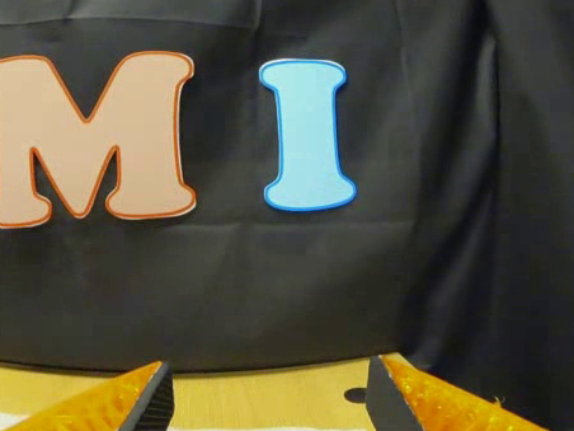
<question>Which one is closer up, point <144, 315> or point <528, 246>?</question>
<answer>Point <144, 315></answer>
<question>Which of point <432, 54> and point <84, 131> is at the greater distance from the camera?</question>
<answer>Point <432, 54></answer>
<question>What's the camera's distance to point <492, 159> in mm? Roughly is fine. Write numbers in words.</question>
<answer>Seven hundred thirty-six millimetres</answer>
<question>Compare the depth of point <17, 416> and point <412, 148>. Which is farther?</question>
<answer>Point <412, 148></answer>
